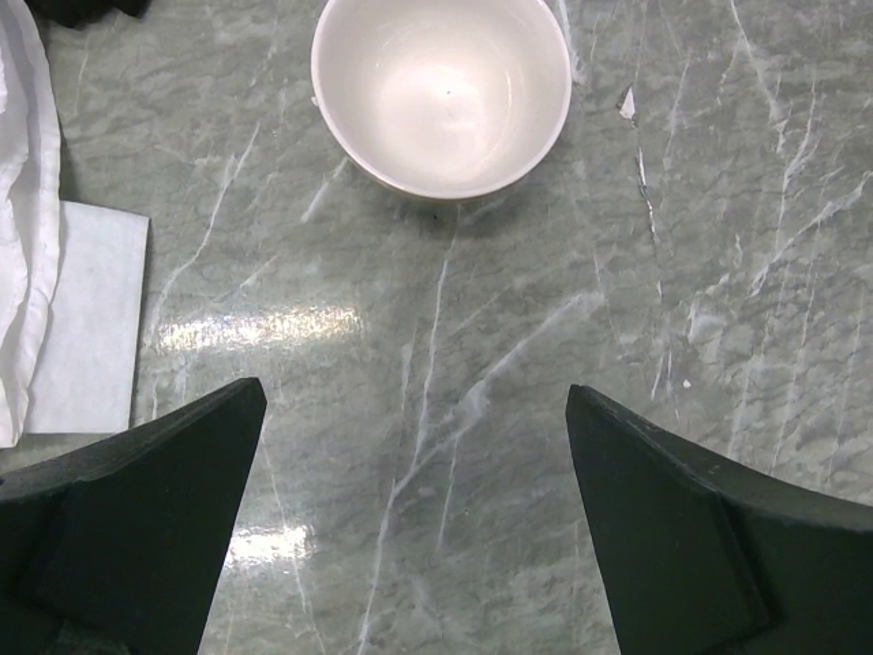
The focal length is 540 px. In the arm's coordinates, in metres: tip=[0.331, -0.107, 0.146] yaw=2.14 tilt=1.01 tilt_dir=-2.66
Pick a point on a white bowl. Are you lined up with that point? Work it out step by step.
White bowl: at (444, 94)
Spot straight below the gripper: (389, 394)
Gap right in the picture ≈ 0.025 m
Gap up in the picture ≈ 0.160 m
Picture right, in the arm's axes = (cos(yaw), sin(yaw)) = (cos(2.14), sin(2.14)) = (-0.539, 0.842)
Picture up, in the arm's axes = (-sin(yaw), cos(yaw)) = (-0.842, -0.539)
Move = gap right * picture right + gap up * picture up = 0.025 * (-0.539, 0.842) + 0.160 * (-0.842, -0.539) = (-0.148, -0.065) m
Target = tip + move = (0.331, -0.107) + (-0.148, -0.065) = (0.183, -0.172) m
Length of the move = sqrt((-0.148)^2 + (-0.065)^2) = 0.162 m
Lined up (within 0.02 m)? 0.162 >= 0.02, so no
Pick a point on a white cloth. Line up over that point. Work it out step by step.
White cloth: at (83, 381)
Spot straight below the gripper: (389, 394)
Gap right in the picture ≈ -0.145 m
Gap up in the picture ≈ 0.004 m
Picture right, in the arm's axes = (cos(yaw), sin(yaw)) = (cos(2.14), sin(2.14)) = (-0.539, 0.842)
Picture up, in the arm's axes = (-sin(yaw), cos(yaw)) = (-0.842, -0.539)
Move = gap right * picture right + gap up * picture up = -0.145 * (-0.539, 0.842) + 0.004 * (-0.842, -0.539) = (0.075, -0.124) m
Target = tip + move = (0.331, -0.107) + (0.075, -0.124) = (0.406, -0.231) m
Length of the move = sqrt(0.075^2 + (-0.124)^2) = 0.145 m
Lined up already (within 0.02 m)? 0.145 >= 0.02, so no
